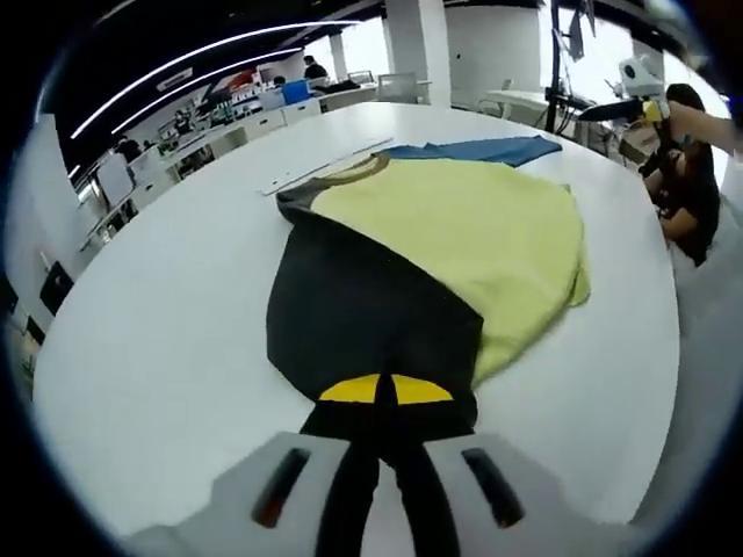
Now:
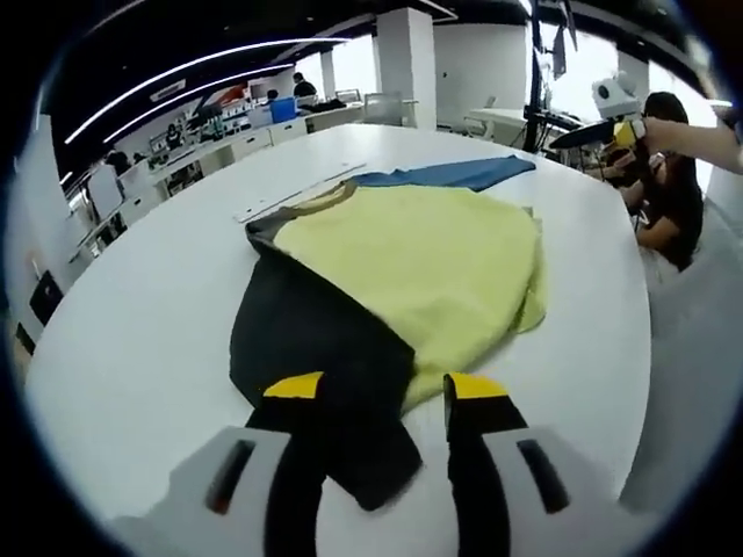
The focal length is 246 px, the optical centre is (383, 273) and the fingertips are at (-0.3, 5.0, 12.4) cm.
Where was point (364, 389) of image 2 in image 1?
[433, 362]
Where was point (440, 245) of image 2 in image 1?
[487, 217]
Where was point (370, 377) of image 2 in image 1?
[438, 350]
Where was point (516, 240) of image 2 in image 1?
[560, 216]
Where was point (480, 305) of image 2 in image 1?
[537, 278]
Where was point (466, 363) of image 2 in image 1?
[530, 336]
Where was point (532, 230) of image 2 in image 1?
[573, 207]
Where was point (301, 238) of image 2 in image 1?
[340, 206]
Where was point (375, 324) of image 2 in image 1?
[439, 289]
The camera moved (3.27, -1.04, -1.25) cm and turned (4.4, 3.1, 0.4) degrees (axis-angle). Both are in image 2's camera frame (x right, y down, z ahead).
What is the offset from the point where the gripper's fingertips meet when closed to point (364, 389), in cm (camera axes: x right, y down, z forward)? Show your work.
Same point in image 1: (433, 362)
Lens distortion: too large to triangulate
Depth by eye ≈ 13.6 cm
Right of the camera ≈ -1.1 cm
Down from the camera ≈ 7.0 cm
From the fingertips = (right, down, depth) - fingertips = (-1.1, 7.0, 13.6) - (-0.3, 5.0, 12.4) = (-0.8, 2.0, 1.2) cm
Between the fingers? no
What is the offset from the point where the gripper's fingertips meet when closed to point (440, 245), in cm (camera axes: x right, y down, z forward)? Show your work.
Same point in image 1: (487, 217)
Lens distortion: too large to triangulate
Depth by eye ≈ 24.9 cm
Right of the camera = (x - centre x) * depth / focal length = (440 - 383) * 24.9 / 246 = 5.8 cm
Down from the camera = (y - centre y) * depth / focal length = (245 - 273) * 24.9 / 246 = -2.8 cm
From the fingertips = (right, down, depth) - fingertips = (5.8, -2.8, 24.9) - (-0.3, 5.0, 12.4) = (6.1, -7.8, 12.5) cm
Between the fingers? no
